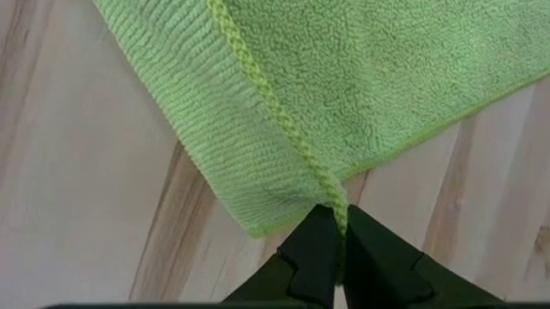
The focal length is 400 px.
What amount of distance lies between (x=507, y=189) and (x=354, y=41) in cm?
13.1

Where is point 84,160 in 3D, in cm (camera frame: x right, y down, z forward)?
(-6.2, 0.2, 13.5)

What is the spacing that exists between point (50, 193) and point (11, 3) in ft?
0.19

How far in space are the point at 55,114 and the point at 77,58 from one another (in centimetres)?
1.9

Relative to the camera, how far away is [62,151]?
13.2cm

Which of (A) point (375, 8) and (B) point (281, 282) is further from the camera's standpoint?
(A) point (375, 8)

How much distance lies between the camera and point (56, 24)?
12.6 centimetres

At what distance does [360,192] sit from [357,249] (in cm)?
10.1

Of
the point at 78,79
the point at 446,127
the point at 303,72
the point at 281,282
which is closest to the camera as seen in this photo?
the point at 281,282

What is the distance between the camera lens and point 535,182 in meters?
0.23

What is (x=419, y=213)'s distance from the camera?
19.4cm

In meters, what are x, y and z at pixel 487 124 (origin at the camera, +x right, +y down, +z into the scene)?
(0.112, -0.016, 0.203)

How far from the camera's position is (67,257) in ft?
0.45

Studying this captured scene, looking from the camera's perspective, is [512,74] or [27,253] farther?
[512,74]

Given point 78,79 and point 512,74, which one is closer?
point 78,79

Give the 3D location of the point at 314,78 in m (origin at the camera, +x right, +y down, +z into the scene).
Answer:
(0.016, -0.030, 0.159)

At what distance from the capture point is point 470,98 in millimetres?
193

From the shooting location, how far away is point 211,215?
15.4 cm

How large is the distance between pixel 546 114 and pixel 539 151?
0.071 feet

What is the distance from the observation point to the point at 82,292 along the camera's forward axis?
5.57 inches

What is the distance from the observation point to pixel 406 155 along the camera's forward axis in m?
0.18

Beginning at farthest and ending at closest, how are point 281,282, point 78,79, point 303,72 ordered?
point 303,72 > point 78,79 > point 281,282

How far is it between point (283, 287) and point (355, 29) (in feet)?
0.41
